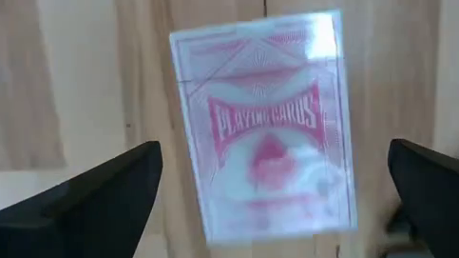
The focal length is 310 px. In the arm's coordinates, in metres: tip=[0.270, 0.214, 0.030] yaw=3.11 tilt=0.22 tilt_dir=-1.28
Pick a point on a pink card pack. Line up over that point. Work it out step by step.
Pink card pack: pixel (261, 75)
Spot straight below the gripper: (278, 140)
Error right in the image ~ -0.007 m
Error up in the image ~ 0.026 m
Image right, in the arm's axes = (cos(yaw), sin(yaw)) = (cos(3.11), sin(3.11)) = (-1.000, 0.032)
Image up, in the arm's axes = (-sin(yaw), cos(yaw)) = (-0.032, -1.000)
Move = error right * image right + error up * image up = -0.007 * (-1.000, 0.032) + 0.026 * (-0.032, -1.000) = (0.006, -0.026) m
Goal = tip + move = (0.270, 0.214) + (0.006, -0.026) = (0.276, 0.188) m
Length of the move = sqrt(0.006**2 + (-0.026)**2) = 0.027 m
Lined up already (within 0.02 m)? 0.027 >= 0.02, so no
